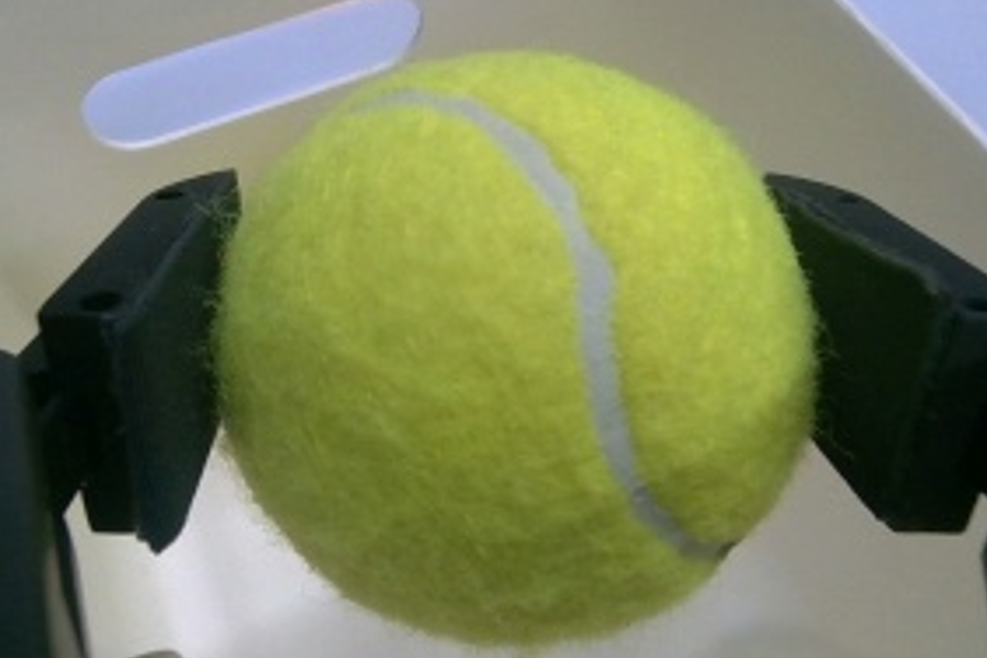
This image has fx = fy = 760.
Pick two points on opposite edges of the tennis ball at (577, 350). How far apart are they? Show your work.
Physical size ≈ 6.9 cm
Opposite edges: (218, 350), (813, 350)
Size in the image = 813 - 218 = 595 px
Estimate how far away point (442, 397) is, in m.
0.07
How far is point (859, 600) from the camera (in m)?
0.20
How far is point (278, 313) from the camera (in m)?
0.08
